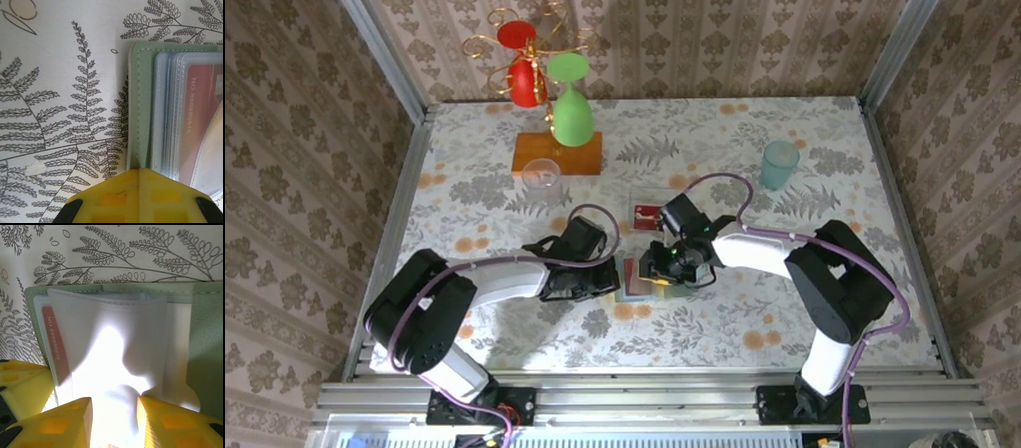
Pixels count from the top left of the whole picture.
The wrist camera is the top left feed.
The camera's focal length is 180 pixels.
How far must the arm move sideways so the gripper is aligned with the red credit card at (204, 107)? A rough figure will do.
Right 3 cm
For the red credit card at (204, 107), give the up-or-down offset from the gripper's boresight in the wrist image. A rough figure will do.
Up 3 cm
